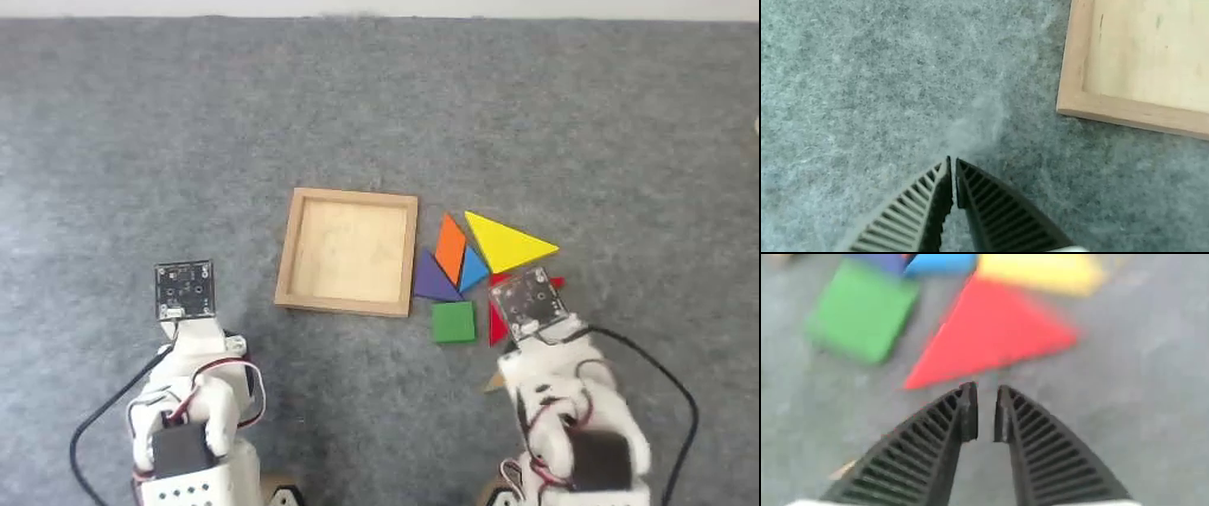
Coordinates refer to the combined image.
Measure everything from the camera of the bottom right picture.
Input: The green square at (864, 311) — how wide is it in reality (m)?
Output: ~0.037m.
Input: Along the viewing direction, how far away is the red triangle at (989, 331) (m)?
Output: ~0.178m.
Input: Depth reading at the green square at (864, 311) (m)?
Output: ~0.159m.
